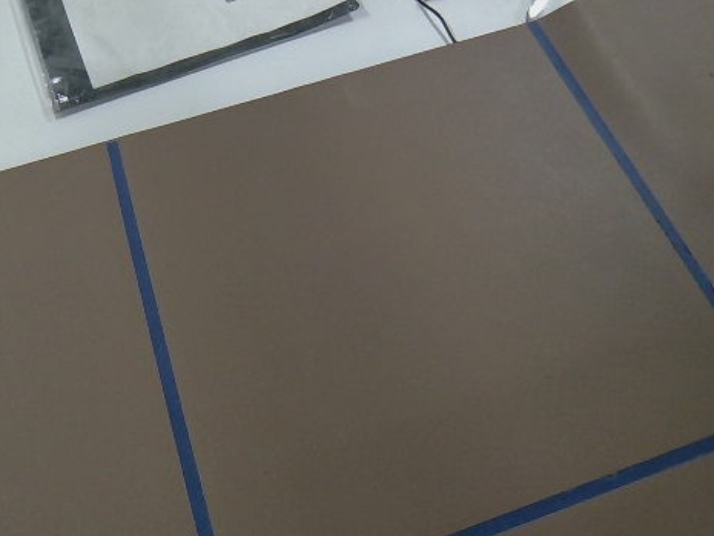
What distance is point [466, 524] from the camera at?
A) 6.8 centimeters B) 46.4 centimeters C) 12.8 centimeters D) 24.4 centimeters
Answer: B)
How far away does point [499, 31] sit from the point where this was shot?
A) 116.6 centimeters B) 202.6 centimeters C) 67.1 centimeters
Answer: C)
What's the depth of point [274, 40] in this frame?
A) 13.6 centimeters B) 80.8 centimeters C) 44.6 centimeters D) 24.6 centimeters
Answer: B)
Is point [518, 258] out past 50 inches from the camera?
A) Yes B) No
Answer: B)
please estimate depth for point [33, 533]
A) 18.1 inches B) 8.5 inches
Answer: A)
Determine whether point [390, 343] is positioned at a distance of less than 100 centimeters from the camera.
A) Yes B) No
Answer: A)
